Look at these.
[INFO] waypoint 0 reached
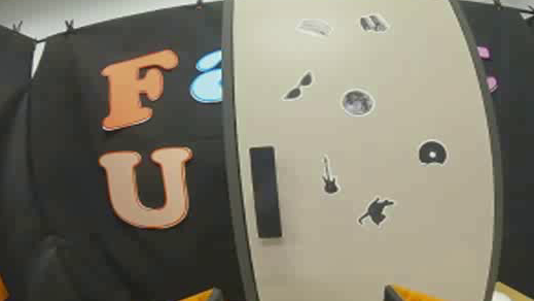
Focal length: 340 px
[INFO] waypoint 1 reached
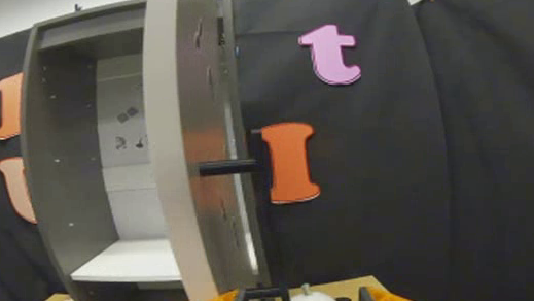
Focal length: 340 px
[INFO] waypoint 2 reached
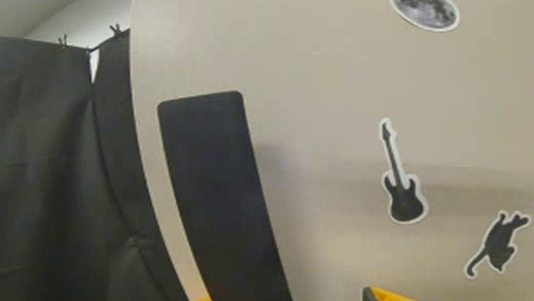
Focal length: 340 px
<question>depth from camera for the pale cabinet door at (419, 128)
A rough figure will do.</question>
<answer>14 cm</answer>
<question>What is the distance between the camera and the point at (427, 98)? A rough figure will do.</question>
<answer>14 cm</answer>
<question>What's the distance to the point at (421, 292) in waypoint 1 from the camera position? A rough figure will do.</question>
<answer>112 cm</answer>
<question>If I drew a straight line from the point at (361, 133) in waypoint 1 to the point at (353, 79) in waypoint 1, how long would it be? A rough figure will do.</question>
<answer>23 cm</answer>
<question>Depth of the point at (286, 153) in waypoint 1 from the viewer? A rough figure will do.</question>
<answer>111 cm</answer>
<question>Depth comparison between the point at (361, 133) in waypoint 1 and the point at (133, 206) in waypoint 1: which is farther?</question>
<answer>the point at (361, 133) in waypoint 1</answer>
